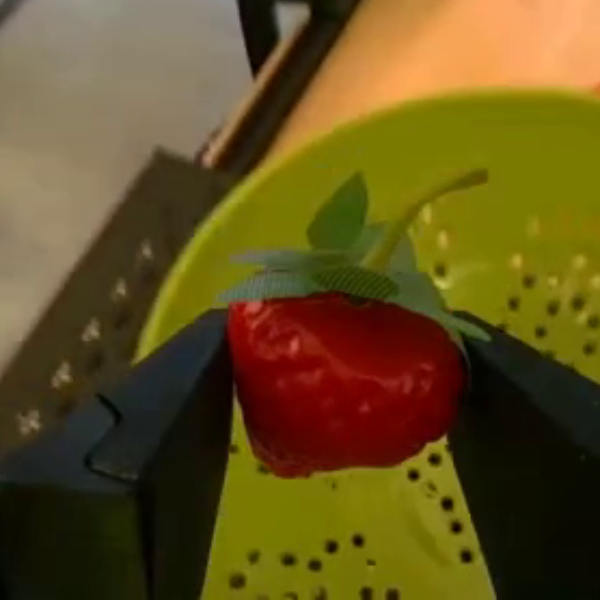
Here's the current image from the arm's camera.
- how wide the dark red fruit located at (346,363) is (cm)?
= 2.9
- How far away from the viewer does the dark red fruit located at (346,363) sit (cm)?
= 8.7
